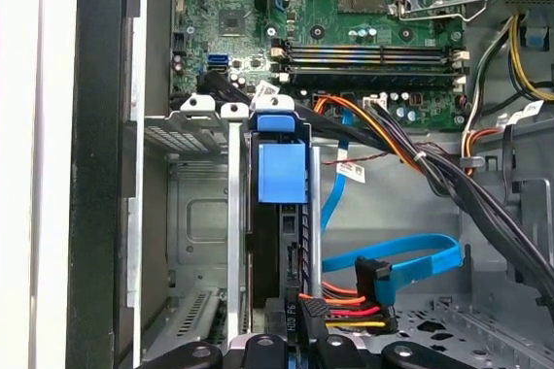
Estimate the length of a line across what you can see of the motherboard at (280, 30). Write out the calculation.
True size ≈ 24.3 cm
Edge pixels: (173, 30), (463, 30)
Apparent size = 463 - 173 = 290 px
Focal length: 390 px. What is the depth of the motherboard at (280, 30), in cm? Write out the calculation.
Depth = focal length × true size / apparent size = 390 × 24.3 / 290 = 32.7 cm
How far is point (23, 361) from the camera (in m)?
0.312
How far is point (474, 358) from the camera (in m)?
0.221
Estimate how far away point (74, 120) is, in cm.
15.3
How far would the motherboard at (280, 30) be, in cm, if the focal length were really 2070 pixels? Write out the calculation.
Depth = focal length × true size / apparent size = 2070 × 24.3 / 290 = 173.5 cm
